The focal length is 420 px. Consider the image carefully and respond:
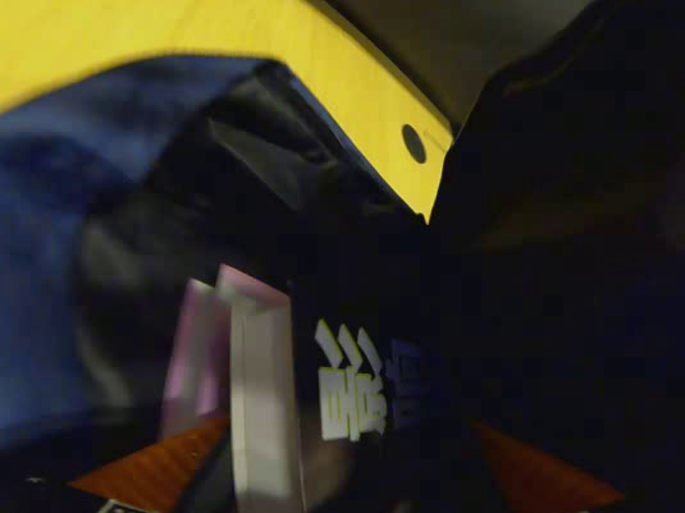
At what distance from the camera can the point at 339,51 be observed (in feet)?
1.266

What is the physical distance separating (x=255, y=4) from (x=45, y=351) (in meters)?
0.346

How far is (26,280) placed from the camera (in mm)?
139

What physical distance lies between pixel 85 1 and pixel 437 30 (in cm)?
35.6

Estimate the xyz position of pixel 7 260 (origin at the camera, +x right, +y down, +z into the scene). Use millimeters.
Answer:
(-142, 3, 130)

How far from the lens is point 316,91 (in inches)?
13.56

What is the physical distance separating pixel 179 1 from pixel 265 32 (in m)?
0.088

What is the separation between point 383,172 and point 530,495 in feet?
1.216

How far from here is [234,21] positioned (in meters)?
0.278

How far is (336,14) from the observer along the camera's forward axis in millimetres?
390

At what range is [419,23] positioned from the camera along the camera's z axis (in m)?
0.377

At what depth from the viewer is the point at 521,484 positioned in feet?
0.283

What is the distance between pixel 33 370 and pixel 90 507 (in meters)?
0.108

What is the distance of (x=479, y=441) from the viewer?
0.125m

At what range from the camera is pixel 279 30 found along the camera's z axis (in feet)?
1.044

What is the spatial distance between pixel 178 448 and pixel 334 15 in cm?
47.0

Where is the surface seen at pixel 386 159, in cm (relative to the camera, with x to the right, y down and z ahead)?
(4.5, -11.6, 41.6)

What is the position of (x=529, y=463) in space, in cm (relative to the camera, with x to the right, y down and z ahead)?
(5.4, 7.0, 9.8)
